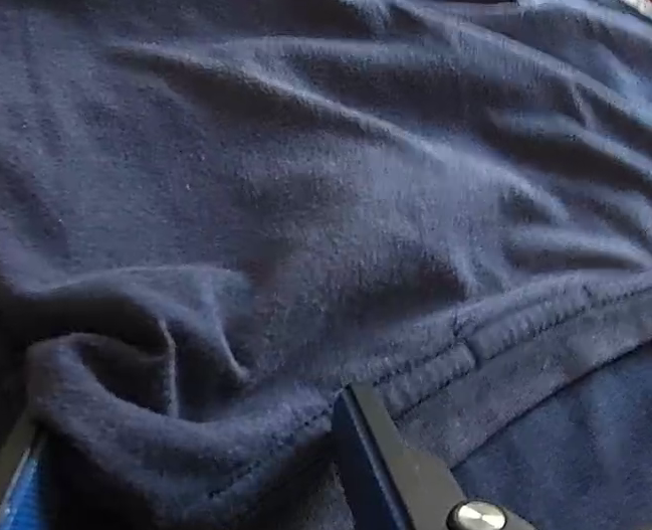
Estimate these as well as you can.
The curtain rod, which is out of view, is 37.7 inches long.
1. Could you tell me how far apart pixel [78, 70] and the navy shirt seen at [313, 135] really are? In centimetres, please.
7.5cm
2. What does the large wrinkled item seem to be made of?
It seems to be made of soft, dark fabric.
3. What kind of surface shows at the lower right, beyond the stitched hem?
Dark blue, cloth-like surface
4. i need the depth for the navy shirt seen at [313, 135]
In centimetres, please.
17.5cm
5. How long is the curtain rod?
37.7 inches
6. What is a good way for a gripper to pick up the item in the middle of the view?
Pinch its edge gently
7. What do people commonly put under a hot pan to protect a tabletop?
A trivet
